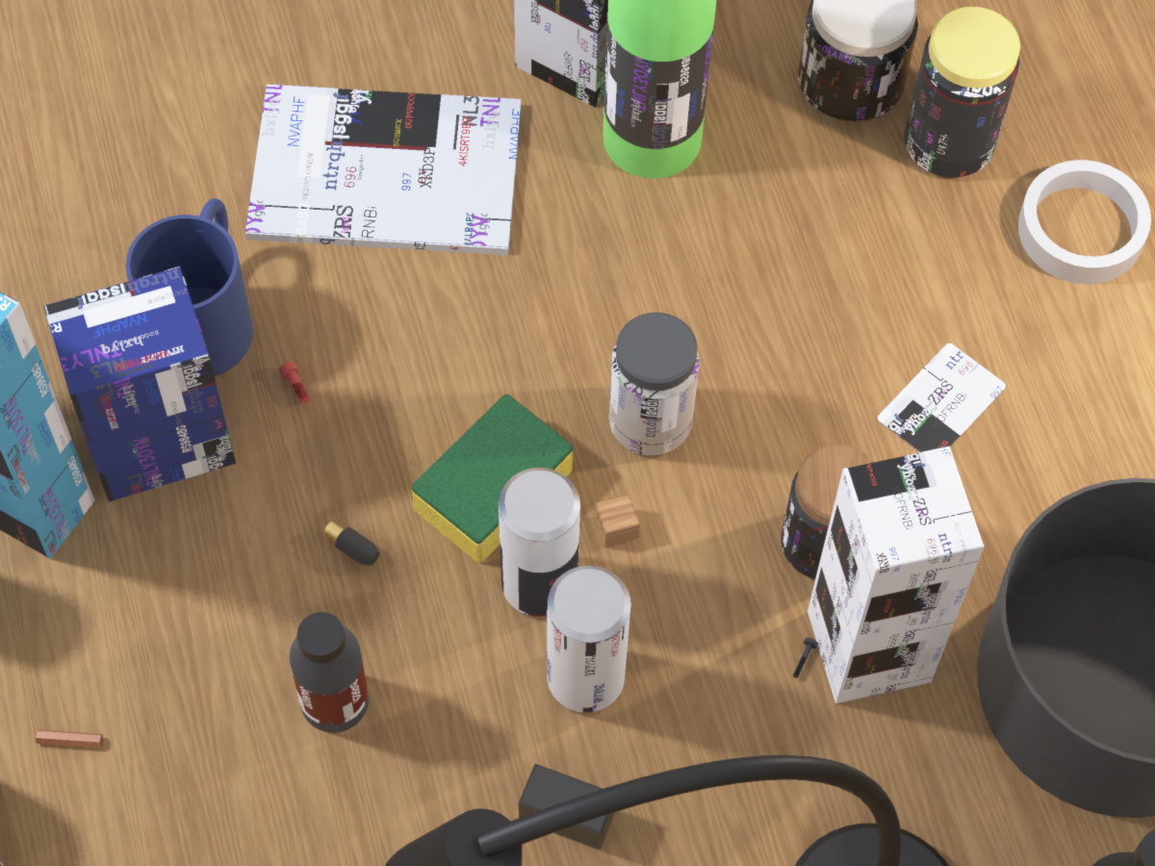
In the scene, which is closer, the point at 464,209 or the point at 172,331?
the point at 172,331

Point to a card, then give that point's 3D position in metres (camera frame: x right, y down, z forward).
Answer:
[941, 400], at (0.265, -0.023, 1.763)

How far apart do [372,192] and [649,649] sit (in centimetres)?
41.8

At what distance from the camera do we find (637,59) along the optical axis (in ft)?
5.639

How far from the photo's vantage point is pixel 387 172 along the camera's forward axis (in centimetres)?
183.5

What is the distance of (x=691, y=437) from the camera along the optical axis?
1747 millimetres

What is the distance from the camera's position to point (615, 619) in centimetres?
153.6

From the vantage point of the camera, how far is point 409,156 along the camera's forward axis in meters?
1.842

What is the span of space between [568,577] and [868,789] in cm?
30.4

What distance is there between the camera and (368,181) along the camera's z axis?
183.1cm

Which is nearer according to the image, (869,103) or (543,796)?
(543,796)

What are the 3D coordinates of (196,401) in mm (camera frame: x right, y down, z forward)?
(-257, -21, 1637)

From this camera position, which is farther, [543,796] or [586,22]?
[586,22]

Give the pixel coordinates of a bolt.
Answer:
(295, 381)

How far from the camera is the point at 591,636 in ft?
5.027

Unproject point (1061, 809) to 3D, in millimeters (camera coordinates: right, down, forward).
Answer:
(324, 252, 1623)

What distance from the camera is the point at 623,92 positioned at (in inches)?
69.50

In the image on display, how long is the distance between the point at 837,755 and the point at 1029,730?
13.5 centimetres

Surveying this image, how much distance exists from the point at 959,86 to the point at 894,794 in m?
0.512
